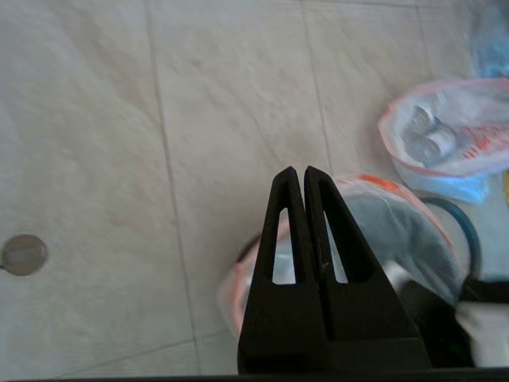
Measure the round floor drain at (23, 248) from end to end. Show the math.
True span ≈ 6.0 cm
Edges: (23, 234), (23, 275)
Span in pixels = 275 - 234 = 41 px
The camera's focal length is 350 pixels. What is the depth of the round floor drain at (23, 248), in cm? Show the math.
Distance from the camera = focal length * true span / span in pixels = 350 * 6.0 / 41 = 51.2 cm
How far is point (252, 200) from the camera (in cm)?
63.6
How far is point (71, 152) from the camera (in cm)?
55.2
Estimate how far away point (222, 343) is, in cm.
58.6
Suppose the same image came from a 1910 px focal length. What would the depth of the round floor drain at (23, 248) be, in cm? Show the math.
Distance from the camera = focal length * true span / span in pixels = 1910 * 6.0 / 41 = 279.5 cm
